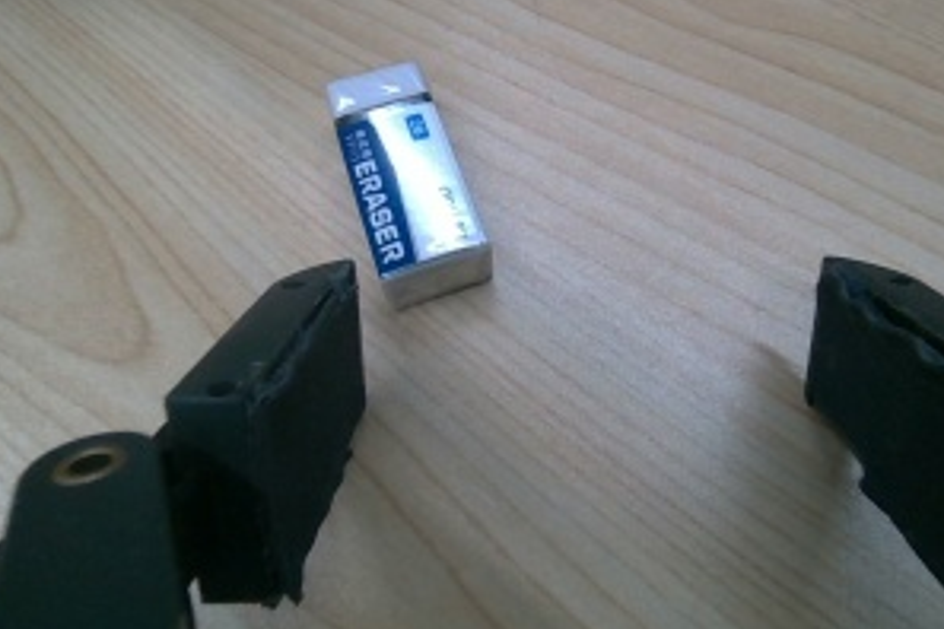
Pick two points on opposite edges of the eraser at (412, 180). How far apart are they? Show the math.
Actual span ≈ 1.7 cm
Opposite edges: (355, 199), (458, 165)
Span in the image = √((458 − 355)² + (199 − 165)²) = 108 px
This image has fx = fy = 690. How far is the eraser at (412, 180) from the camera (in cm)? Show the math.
Depth = focal length × actual span ÷ span in the image = 690 × 1.7 ÷ 108 = 10.9 cm
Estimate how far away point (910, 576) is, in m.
0.09
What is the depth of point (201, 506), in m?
0.06
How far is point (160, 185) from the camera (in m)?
0.12
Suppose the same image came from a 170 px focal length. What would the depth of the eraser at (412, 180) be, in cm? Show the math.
Depth = focal length × actual span ÷ span in the image = 170 × 1.7 ÷ 108 = 2.7 cm
